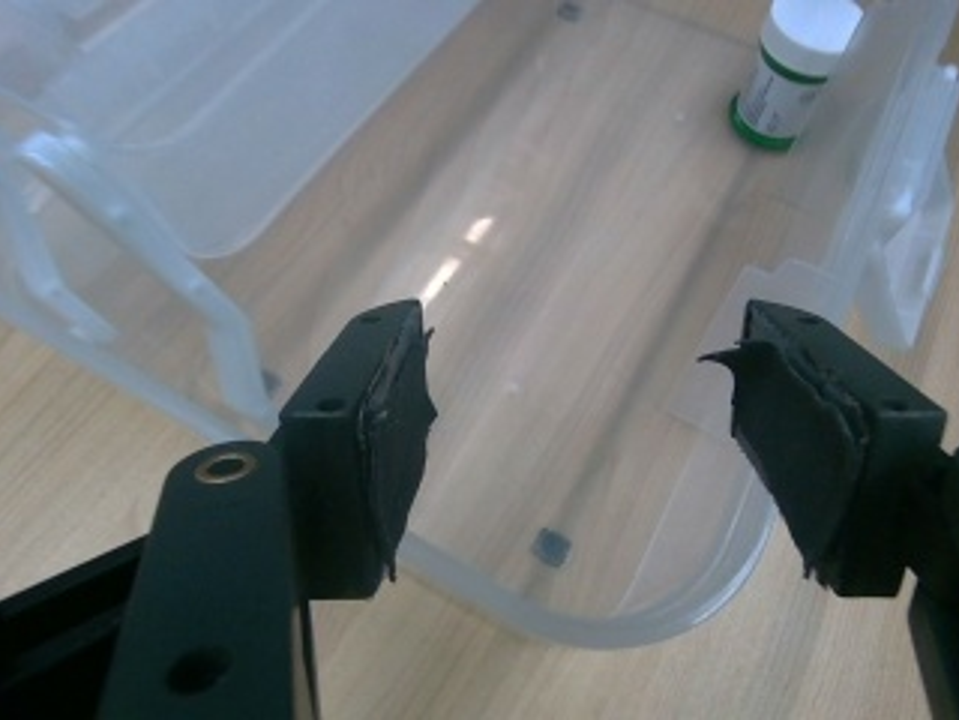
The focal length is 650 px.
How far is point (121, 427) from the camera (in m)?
0.23
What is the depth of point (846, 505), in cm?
8.0
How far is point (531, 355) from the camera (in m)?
0.25
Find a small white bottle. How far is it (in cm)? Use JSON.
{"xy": [807, 31], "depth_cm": 25.4}
